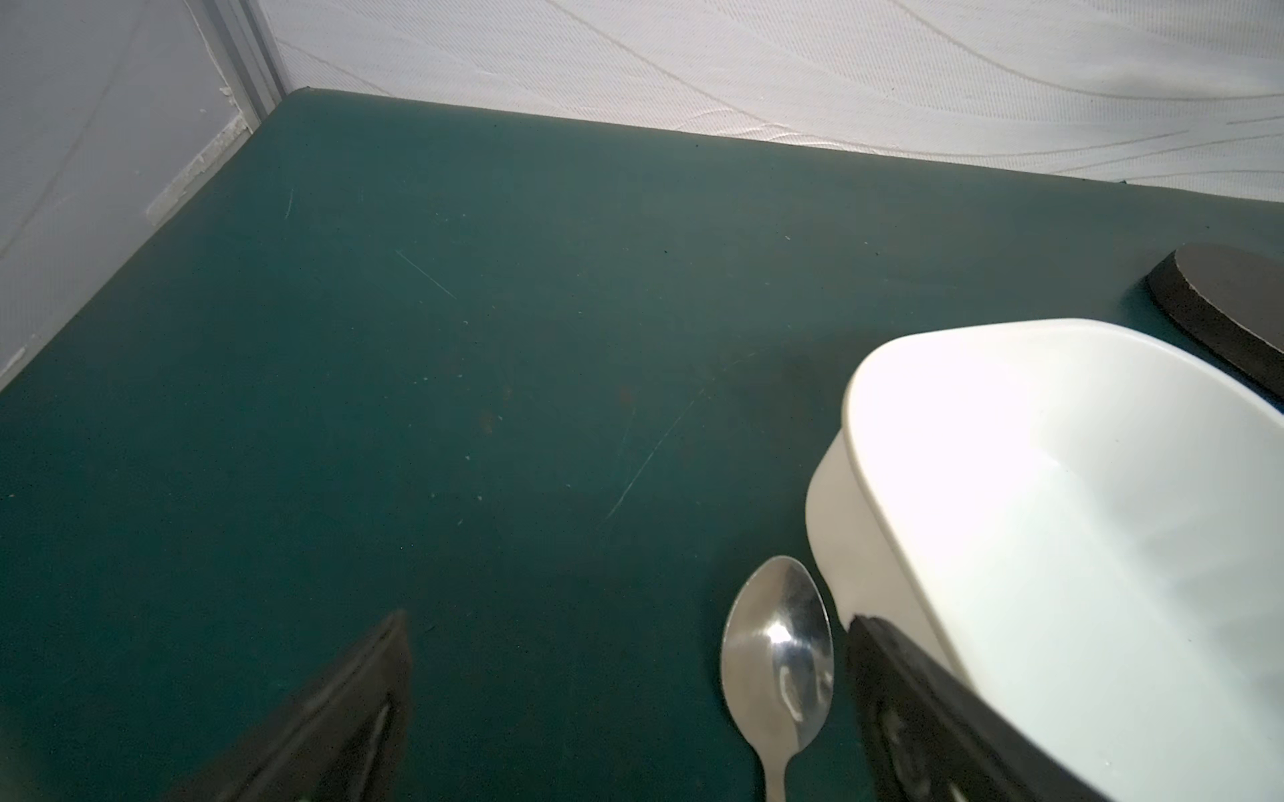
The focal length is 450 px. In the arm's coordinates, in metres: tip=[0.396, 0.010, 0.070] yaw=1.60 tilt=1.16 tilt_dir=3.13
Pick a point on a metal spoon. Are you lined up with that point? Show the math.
Metal spoon: pixel (778, 641)
Going straight down, the gripper lands at: (618, 691)
Gap right in the image ≈ 0.049 m
Gap up in the image ≈ 0.012 m
Image right, in the arm's axes = (cos(yaw), sin(yaw)) = (cos(1.60), sin(1.60)) = (-0.029, 1.000)
Image up, in the arm's axes = (-sin(yaw), cos(yaw)) = (-1.000, -0.029)
Move = gap right · image right + gap up · image up = 0.049 · (-0.029, 1.000) + 0.012 · (-1.000, -0.029) = (-0.013, 0.049) m
Goal = tip + move = (0.396, 0.010) + (-0.013, 0.049) = (0.383, 0.059) m
Distance to move = √((-0.013)² + 0.049²) = 0.051 m
Lined up (within 0.02 m)? 0.051 ≥ 0.02, so no
